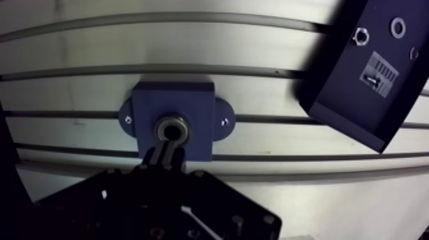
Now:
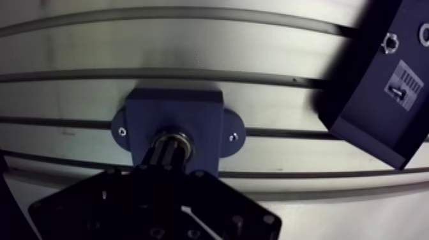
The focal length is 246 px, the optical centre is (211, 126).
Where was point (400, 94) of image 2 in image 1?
[375, 82]
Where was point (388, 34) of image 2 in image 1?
[358, 29]
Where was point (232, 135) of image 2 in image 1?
[224, 120]
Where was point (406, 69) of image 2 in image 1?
[380, 59]
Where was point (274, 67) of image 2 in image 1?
[258, 61]
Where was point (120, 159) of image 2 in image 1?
[127, 145]
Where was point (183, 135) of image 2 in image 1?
[181, 119]
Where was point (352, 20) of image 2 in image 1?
[326, 18]
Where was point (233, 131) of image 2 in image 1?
[225, 117]
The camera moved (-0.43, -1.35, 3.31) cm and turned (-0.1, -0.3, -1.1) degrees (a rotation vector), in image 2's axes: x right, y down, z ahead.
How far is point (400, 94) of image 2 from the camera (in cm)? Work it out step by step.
Same point in image 1: (375, 82)
Lens distortion: too large to triangulate
Depth by eye ≈ 18.2 cm
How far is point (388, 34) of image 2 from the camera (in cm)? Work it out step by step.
Same point in image 1: (358, 29)
Lens distortion: too large to triangulate
Depth by eye ≈ 15.4 cm
